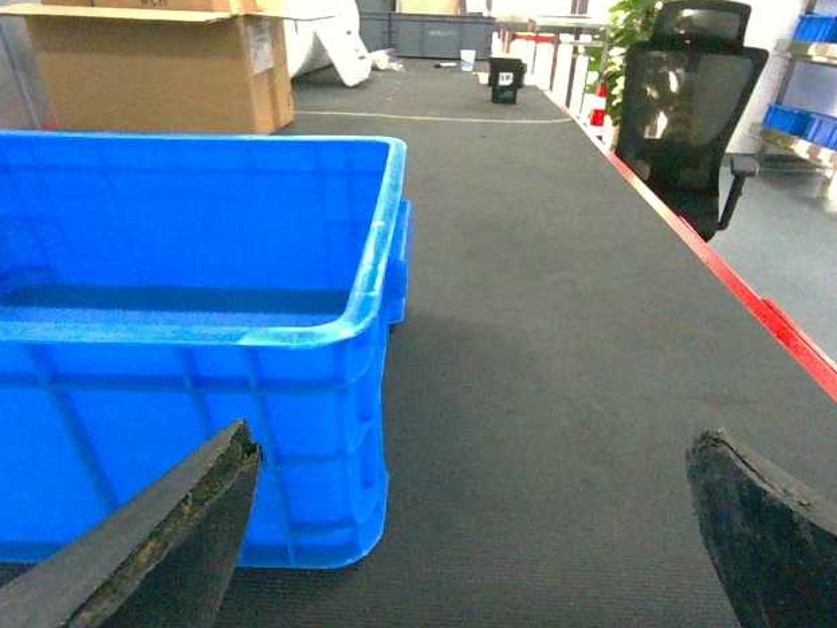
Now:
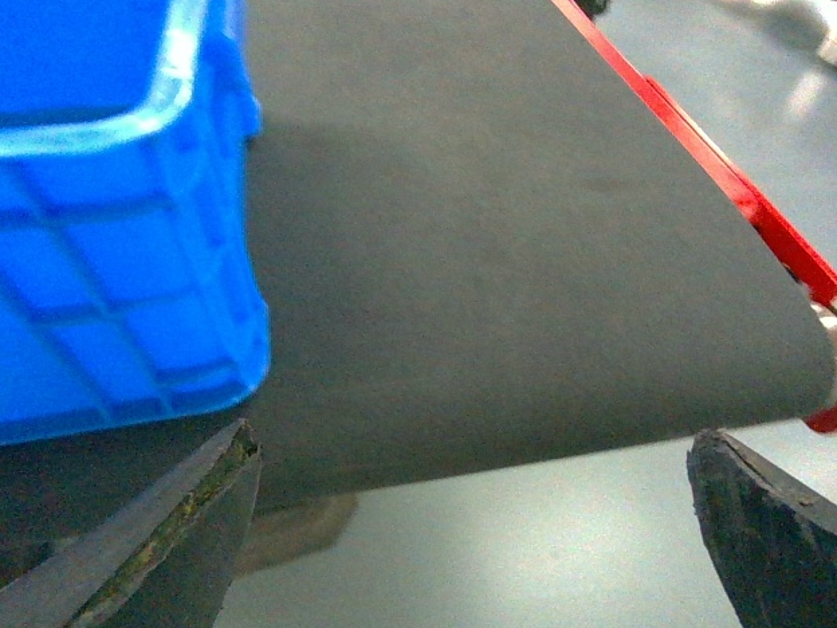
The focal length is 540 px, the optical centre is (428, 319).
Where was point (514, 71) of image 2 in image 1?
[632, 286]
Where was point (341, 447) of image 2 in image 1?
out of view
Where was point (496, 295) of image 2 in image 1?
[603, 499]
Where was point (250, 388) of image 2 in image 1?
[363, 552]
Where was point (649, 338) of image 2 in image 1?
hidden
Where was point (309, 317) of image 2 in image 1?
[422, 492]
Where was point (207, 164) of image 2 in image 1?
[371, 356]
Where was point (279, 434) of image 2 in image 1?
[379, 603]
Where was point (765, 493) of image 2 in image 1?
on the gripper
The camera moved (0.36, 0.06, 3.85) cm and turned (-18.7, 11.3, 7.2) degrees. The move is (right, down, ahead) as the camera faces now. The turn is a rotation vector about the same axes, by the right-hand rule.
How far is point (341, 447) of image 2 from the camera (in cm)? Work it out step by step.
Match in image 1: out of view, so can't triangulate
Estimated depth ~ 28.0 cm
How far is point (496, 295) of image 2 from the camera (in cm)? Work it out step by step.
Match in image 1: (603, 499)
Lens distortion: small
With the camera's turn undone = (603, 499) rotated by (18.7, -11.3, -7.2) degrees = (494, 298)
Parallax in y = 298 - 295 = 3 px, too small to triangulate
Estimated depth ~ 35.4 cm
